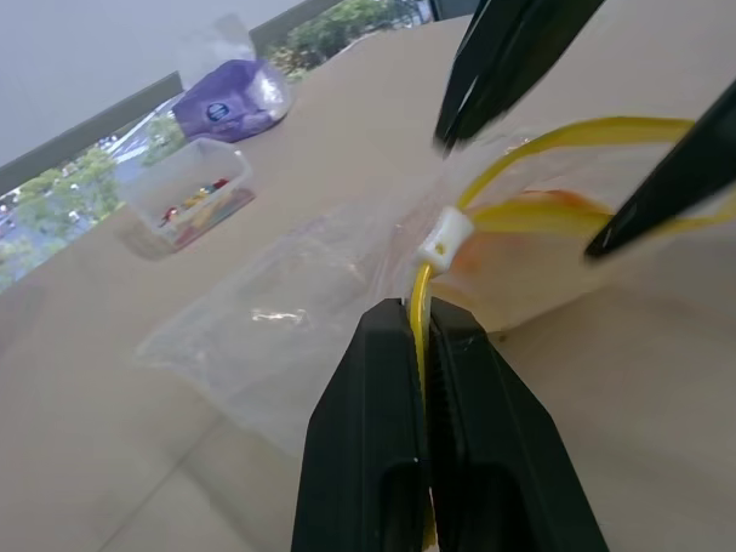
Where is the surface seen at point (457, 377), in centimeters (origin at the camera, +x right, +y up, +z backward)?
(1.3, -1.4, -6.8)

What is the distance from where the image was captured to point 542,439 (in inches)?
2.45

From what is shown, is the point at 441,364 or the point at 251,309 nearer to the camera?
the point at 441,364

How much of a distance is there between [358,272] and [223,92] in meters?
0.361

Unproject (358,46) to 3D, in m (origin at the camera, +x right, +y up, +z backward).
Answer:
(-0.014, 0.331, -0.690)

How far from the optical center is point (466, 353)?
0.235ft

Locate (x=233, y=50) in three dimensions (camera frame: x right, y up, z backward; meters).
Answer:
(-0.148, 0.248, -0.522)

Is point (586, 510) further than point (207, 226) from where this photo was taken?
No

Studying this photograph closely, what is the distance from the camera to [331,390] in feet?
0.232

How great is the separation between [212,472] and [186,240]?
236mm

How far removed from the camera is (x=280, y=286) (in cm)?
25.3

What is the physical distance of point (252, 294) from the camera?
0.256 metres

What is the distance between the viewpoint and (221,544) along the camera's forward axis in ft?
0.527

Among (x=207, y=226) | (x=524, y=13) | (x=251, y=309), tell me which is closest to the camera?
(x=524, y=13)

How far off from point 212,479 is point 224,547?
0.029 meters

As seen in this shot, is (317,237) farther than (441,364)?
Yes

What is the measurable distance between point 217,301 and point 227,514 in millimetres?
122

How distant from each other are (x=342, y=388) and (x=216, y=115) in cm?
48.9

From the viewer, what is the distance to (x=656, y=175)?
0.089 m

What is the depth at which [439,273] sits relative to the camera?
0.298ft

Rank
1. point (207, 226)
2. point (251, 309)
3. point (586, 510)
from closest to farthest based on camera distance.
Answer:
1. point (586, 510)
2. point (251, 309)
3. point (207, 226)

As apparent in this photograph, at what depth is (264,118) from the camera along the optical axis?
20.15 inches

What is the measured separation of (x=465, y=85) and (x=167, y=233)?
0.352 meters
